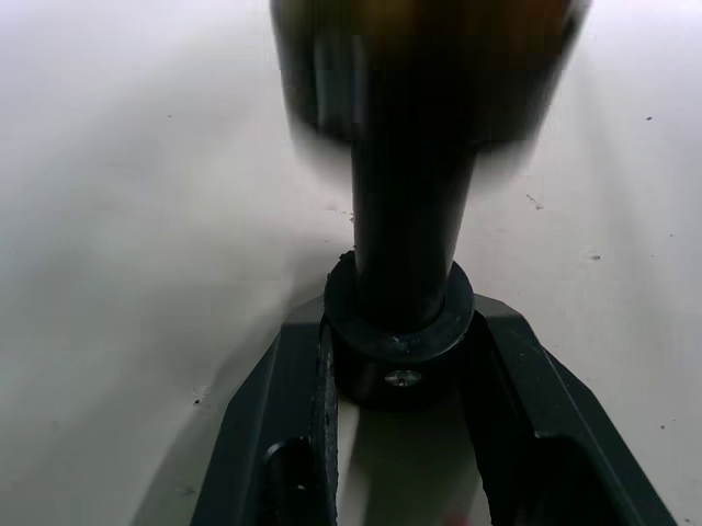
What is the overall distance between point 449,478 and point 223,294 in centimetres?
6.8

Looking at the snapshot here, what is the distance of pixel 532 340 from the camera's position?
71 millimetres

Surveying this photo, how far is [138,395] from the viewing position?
93 millimetres

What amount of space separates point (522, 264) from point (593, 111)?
9.5 centimetres

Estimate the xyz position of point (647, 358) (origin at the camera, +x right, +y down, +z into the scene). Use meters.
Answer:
(0.068, 0.023, 0.097)

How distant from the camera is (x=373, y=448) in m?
0.086

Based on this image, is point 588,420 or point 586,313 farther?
point 586,313

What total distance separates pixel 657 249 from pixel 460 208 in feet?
0.305

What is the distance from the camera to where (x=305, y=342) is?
0.238 feet

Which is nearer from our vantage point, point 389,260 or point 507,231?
point 389,260

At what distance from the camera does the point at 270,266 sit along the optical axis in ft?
0.379

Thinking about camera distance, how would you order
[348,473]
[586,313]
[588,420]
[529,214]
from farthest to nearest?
[529,214]
[586,313]
[348,473]
[588,420]

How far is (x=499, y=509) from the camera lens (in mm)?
69

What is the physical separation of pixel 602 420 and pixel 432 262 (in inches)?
1.30

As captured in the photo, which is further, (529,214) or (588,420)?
(529,214)

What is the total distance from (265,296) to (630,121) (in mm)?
155

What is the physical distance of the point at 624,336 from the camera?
0.101 metres

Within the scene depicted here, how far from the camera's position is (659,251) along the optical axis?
0.393 feet

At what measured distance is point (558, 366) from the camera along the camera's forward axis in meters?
0.067

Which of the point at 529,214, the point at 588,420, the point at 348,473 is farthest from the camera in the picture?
the point at 529,214

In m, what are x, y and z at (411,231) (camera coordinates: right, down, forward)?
(0.008, -0.004, 0.061)

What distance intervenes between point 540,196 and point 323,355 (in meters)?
0.098

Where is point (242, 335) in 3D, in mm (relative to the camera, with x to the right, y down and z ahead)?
(-26, 18, 102)
